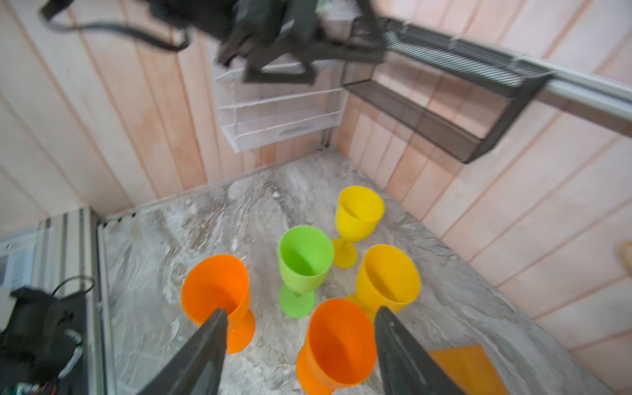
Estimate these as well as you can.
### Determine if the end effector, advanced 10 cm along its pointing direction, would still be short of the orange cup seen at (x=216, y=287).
yes

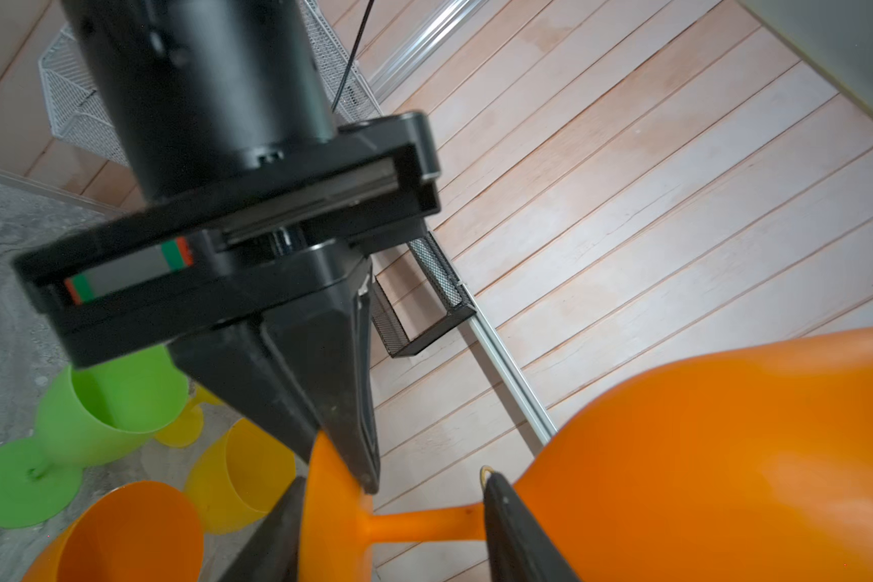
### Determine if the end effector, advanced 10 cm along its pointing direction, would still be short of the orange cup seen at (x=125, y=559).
no

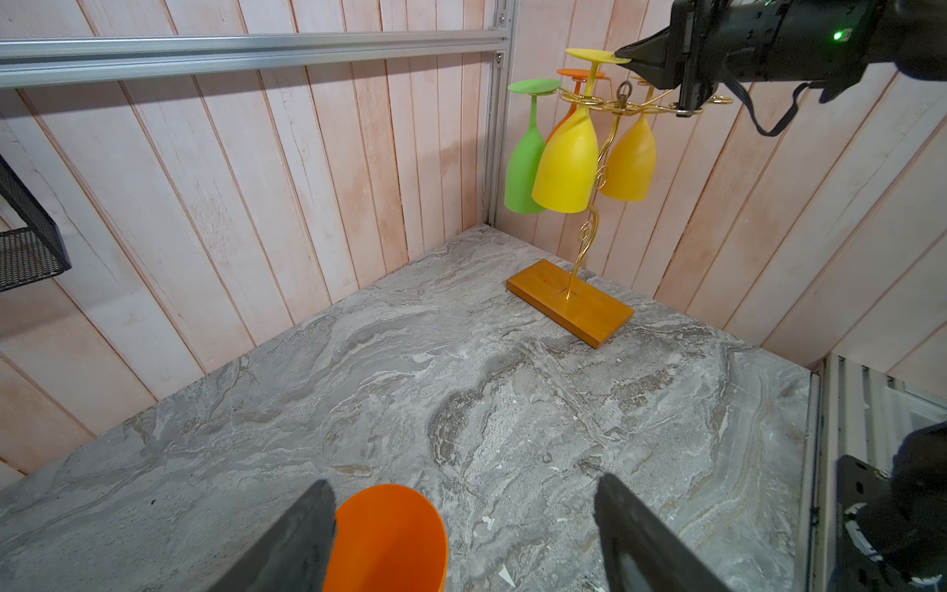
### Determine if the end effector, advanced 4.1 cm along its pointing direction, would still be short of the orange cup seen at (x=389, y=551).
yes

